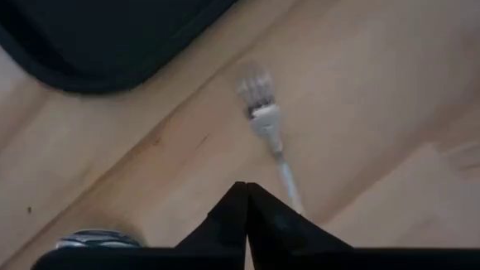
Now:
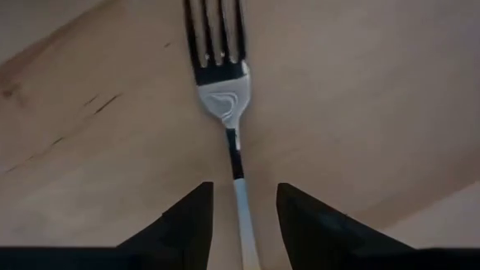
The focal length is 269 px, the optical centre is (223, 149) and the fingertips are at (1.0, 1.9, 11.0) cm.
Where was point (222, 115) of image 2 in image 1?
[264, 134]
